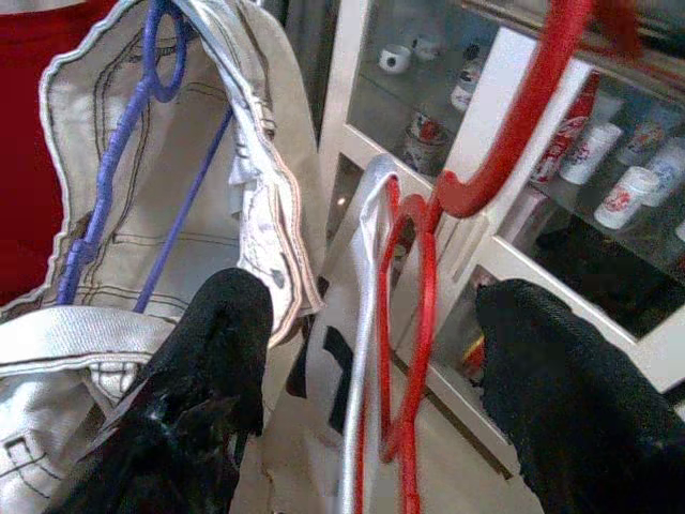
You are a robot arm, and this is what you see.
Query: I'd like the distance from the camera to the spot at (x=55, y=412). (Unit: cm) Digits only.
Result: 14.1
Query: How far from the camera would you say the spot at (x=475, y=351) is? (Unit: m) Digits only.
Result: 0.890
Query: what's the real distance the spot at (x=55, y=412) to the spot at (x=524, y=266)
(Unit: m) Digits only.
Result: 0.671
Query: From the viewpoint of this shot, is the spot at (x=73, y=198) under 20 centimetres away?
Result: no
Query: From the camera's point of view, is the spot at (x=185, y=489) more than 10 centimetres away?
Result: no
